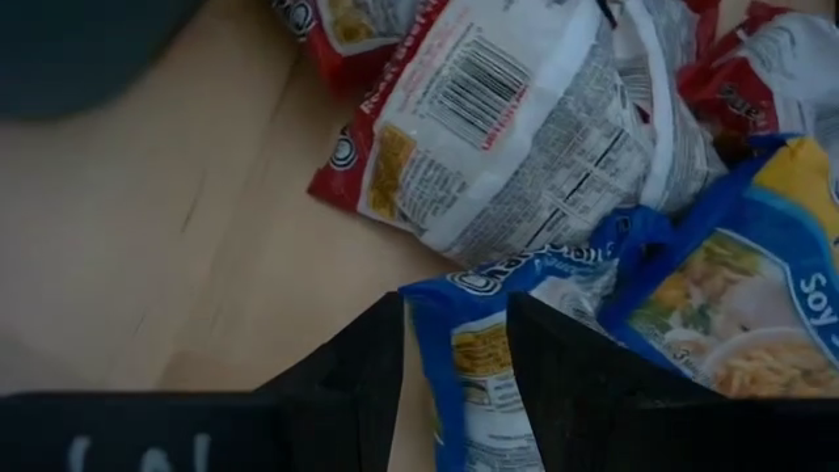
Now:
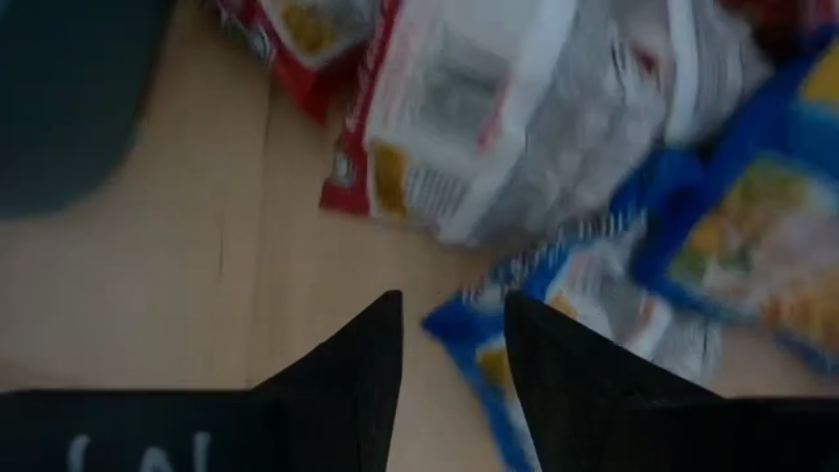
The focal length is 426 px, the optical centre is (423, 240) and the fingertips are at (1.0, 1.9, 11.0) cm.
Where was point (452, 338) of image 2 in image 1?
[428, 313]
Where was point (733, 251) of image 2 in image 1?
[695, 310]
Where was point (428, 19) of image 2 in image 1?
[465, 21]
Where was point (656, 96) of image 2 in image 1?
[647, 142]
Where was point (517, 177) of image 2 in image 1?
[514, 184]
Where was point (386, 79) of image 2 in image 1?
[413, 68]
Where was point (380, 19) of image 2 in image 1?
[420, 19]
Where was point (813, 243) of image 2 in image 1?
[764, 316]
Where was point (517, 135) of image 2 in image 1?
[523, 142]
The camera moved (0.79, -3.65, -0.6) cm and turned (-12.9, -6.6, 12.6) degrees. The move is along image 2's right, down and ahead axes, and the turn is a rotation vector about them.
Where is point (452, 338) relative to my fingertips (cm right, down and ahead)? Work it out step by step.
Match in image 1: (428, 313)
Lens distortion: small
Without the rotation = (428, 313) rotated by (12.9, 6.6, -12.6) degrees = (482, 209)
Parallax in y = 209 − 338 = -129 px
Pixels from centre = 209 − 240 = -31 px
Depth = (focal length × move down − pixels from centre × move ahead) ÷ parallax = (426 × (-3.65) − (-31) × (-0.6)) ÷ (-129) = (-1554.9 − 18.6) ÷ (-129) = -1573.5 ÷ (-129) = 12.2 cm
Right of the camera = (x − centre x) × depth ÷ focal length = (452 − 423) × 12.2 ÷ 426 = 0.8 cm
Down from the camera = (y − centre y) × depth ÷ focal length = (338 − 240) × 12.2 ÷ 426 = 2.8 cm
From the fingertips = (right, down, depth) − fingertips = (0.8, 2.8, 12.2) − (1.0, 1.9, 11.0) = (-0.2, 0.9, 1.2) cm
Between the fingers? maybe
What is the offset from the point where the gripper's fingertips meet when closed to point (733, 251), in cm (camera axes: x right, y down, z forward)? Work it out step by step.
Match in image 1: (695, 310)
Lens distortion: small
Without the rotation = (695, 310) rotated by (12.9, 6.6, -12.6) degrees = (770, 144)
Parallax in y = 144 − 251 = -107 px
Pixels from centre = 144 − 240 = -96 px
Depth = (focal length × move down − pixels from centre × move ahead) ÷ parallax = (426 × (-3.65) − (-96) × (-0.6)) ÷ (-107) = (-1554.9 − 57.6) ÷ (-107) = -1612.5 ÷ (-107) = 15.1 cm
Right of the camera ≈ 11.2 cm
Down from the camera ≈ 0.4 cm
From the fingertips = (right, down, depth) − fingertips = (11.2, 0.4, 15.1) − (1.0, 1.9, 11.0) = (10.2, -1.5, 4.1) cm
Between the fingers? no
